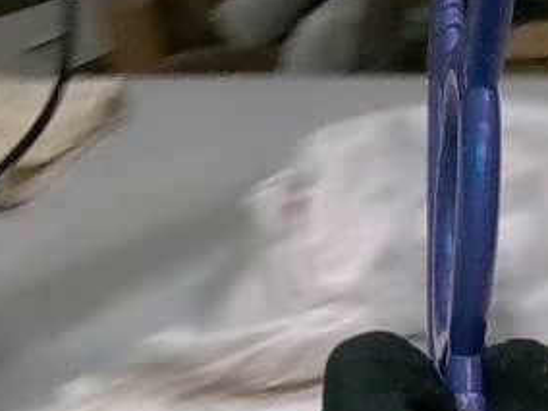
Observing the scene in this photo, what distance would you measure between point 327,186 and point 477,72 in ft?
1.10

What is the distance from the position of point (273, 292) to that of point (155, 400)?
0.271ft

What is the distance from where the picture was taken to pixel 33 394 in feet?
1.16

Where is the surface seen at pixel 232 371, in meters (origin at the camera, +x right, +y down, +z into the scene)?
(-0.017, 0.069, 0.324)

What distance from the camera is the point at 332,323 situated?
1.088 ft

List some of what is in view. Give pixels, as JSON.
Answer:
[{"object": "blue hanger", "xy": [464, 128]}]

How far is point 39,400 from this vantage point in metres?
0.35

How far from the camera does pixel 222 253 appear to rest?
1.495 feet

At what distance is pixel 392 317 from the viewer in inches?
12.92

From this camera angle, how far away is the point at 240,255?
1.474 feet

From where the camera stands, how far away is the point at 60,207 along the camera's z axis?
559 mm

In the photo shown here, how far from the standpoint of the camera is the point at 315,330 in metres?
0.33

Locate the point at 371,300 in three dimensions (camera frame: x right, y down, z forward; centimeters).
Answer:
(4.3, 4.2, 34.3)

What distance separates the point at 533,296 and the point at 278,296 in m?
0.13

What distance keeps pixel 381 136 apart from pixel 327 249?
79 millimetres

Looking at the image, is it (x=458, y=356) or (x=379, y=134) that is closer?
(x=458, y=356)

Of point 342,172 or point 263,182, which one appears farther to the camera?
point 263,182

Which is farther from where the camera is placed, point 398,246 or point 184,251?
point 184,251
